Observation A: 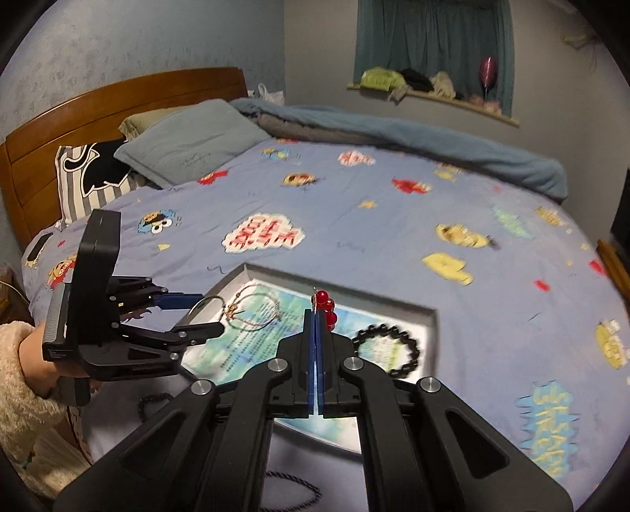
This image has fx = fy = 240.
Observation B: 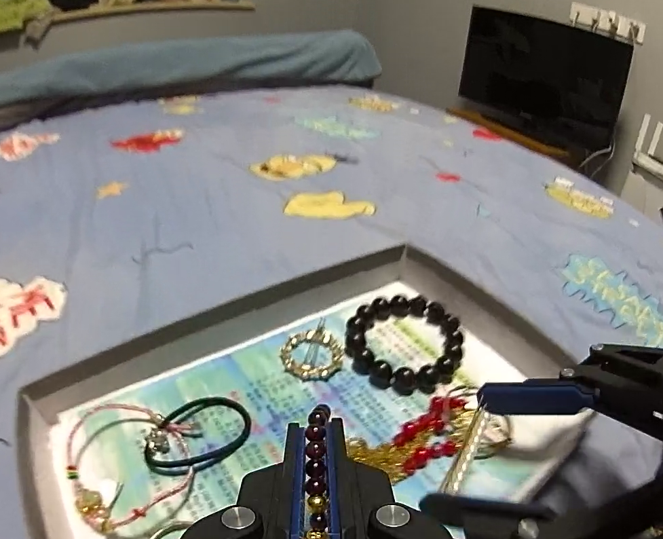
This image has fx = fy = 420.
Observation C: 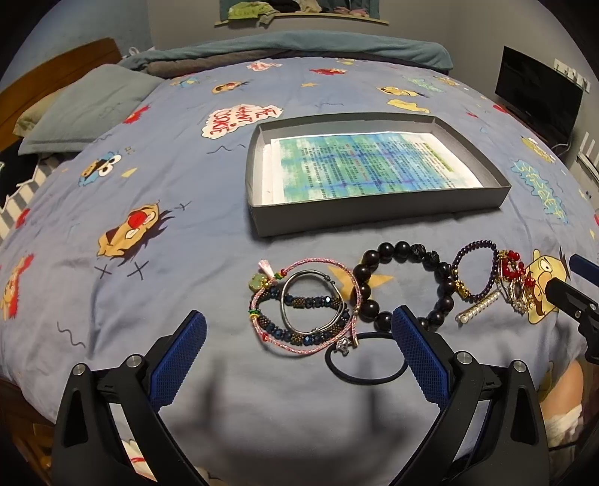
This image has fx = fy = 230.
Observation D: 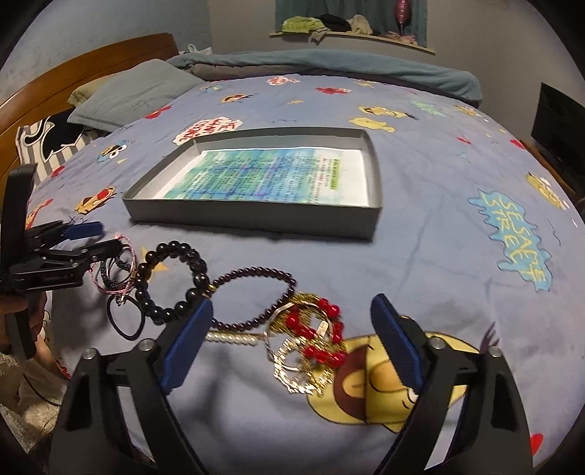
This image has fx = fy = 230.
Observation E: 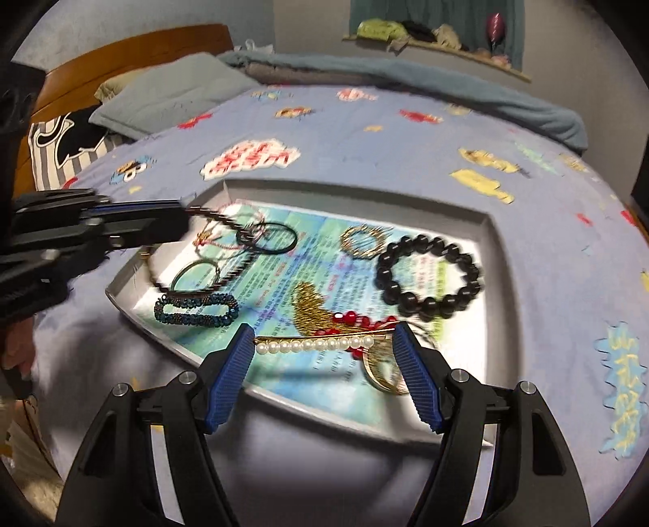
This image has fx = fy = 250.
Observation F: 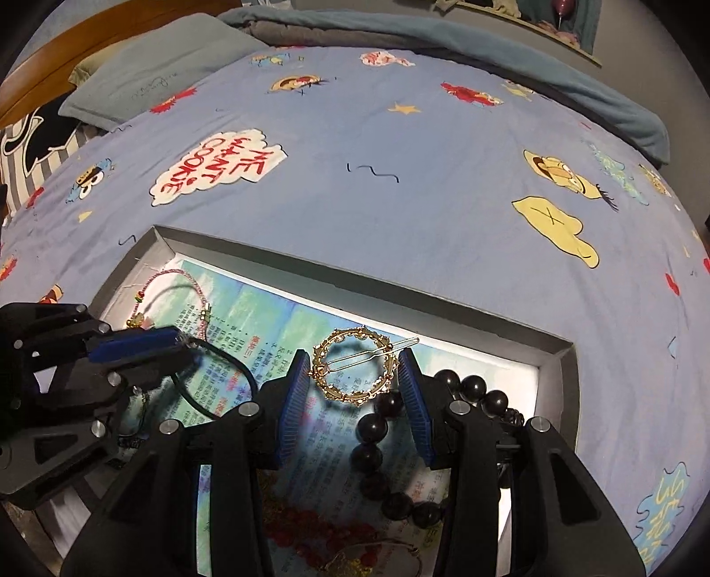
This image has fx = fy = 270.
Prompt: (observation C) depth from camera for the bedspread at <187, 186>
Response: Around 0.260 metres.

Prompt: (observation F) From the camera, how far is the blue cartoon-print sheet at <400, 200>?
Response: 0.210 metres or so.

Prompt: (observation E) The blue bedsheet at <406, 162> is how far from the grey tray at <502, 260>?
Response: Close to 0.235 metres.

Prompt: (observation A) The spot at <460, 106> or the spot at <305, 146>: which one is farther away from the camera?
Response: the spot at <460, 106>

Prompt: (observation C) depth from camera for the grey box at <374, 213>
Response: The depth is 0.192 metres.

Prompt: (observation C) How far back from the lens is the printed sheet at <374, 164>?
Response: I'd say 0.263 metres.

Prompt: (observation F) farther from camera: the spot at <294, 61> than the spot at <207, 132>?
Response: Yes.

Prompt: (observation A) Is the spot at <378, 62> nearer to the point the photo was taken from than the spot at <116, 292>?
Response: No.

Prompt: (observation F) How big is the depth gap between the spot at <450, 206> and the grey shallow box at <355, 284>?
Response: Approximately 0.068 metres.

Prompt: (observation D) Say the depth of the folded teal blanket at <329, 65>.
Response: 0.878 metres or so.

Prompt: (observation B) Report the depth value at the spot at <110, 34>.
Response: Around 1.649 metres.

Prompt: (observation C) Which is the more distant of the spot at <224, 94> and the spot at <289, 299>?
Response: The farther one is the spot at <224, 94>.

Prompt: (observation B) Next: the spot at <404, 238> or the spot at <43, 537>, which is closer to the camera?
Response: The spot at <43, 537>.

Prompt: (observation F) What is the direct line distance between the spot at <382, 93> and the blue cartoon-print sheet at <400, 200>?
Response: About 0.301 metres apart.

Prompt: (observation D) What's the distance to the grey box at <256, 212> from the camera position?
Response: Its depth is about 0.189 metres.

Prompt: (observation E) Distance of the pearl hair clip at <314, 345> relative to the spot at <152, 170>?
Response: Approximately 0.483 metres.

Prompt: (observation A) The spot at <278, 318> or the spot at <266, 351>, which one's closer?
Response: The spot at <266, 351> is closest.

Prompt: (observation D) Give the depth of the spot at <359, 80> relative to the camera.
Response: Roughly 0.848 metres from the viewpoint.

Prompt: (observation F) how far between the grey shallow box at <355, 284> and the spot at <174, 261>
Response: It's about 0.151 metres.

